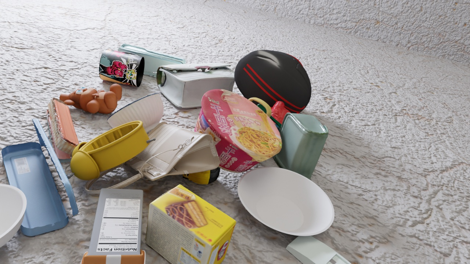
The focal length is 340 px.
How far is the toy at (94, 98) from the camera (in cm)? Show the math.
Endpoints: (60, 99), (122, 90)
True span ≈ 14.0 cm
Apparent span = √((122 - 60)² + (99 - 90)²) = 63 px
Distance = focal length × true span / apparent span = 340 × 14.0 / 63 = 75.6 cm
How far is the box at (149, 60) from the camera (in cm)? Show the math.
Endpoints: (119, 46), (185, 63)
True span ≈ 19.9 cm
Apparent span = √((185 - 119)² + (63 - 46)²) = 68 px
Distance = focal length × true span / apparent span = 340 × 19.9 / 68 = 99.5 cm
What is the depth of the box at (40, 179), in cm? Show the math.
Endpoints: (32, 119), (61, 228)
True span ≈ 17.3 cm
Apparent span = √((61 - 32)² + (228 - 119)²) = 113 px
Distance = focal length × true span / apparent span = 340 × 17.3 / 113 = 52.1 cm
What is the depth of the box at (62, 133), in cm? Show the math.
Endpoints: (51, 99), (69, 160)
True span ≈ 12.4 cm
Apparent span = √((69 - 51)² + (160 - 99)²) = 64 px
Distance = focal length × true span / apparent span = 340 × 12.4 / 64 = 65.9 cm
